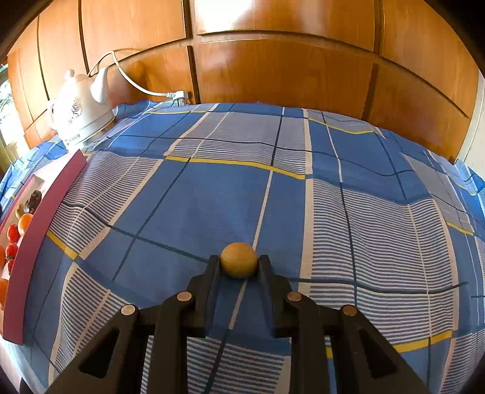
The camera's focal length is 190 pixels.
1. If someone dragged the blue checked cloth at (x=212, y=194) to the small smooth tan ball-shaped fruit at (x=239, y=260), would that drag bring the object closer to the camera or farther from it?
Closer
2. To get to the small smooth tan ball-shaped fruit at (x=239, y=260), what vertical direction in the photo does the blue checked cloth at (x=212, y=194) need to move in?
Down
3. Is the width of the small smooth tan ball-shaped fruit at (x=239, y=260) smaller than 4 cm?
Yes
